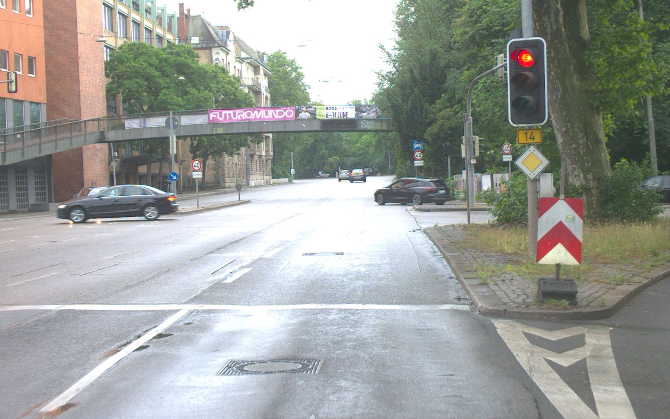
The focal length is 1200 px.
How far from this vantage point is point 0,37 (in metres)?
74.0

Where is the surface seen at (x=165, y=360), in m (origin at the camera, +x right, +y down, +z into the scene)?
(-1.39, 1.28, 9.92)

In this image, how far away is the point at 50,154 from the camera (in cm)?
7247

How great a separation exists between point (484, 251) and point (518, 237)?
381 centimetres

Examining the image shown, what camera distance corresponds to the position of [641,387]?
9.08 m

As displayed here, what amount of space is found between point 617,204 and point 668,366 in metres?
20.9

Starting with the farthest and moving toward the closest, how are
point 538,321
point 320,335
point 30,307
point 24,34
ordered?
point 24,34 → point 30,307 → point 538,321 → point 320,335

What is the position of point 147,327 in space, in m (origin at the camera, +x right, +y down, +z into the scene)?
(-1.90, 1.24, 12.27)

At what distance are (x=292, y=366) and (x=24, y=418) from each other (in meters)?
2.55

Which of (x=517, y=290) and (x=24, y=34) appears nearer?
(x=517, y=290)

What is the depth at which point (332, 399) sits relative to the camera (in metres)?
8.19

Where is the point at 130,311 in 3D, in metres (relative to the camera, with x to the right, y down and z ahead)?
(-2.32, 1.21, 13.69)

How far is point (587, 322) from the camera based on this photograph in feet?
41.9

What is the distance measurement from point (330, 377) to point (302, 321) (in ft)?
11.6

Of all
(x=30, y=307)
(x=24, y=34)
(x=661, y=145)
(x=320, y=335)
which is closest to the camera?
(x=320, y=335)

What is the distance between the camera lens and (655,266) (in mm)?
18378

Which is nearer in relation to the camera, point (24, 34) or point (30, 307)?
point (30, 307)

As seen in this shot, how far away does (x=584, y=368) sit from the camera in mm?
9888

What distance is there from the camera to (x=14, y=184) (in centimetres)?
7561

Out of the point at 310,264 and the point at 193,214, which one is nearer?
the point at 310,264

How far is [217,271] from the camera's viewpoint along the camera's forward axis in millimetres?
19352

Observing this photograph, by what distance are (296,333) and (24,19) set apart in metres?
69.7

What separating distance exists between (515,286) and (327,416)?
801 centimetres
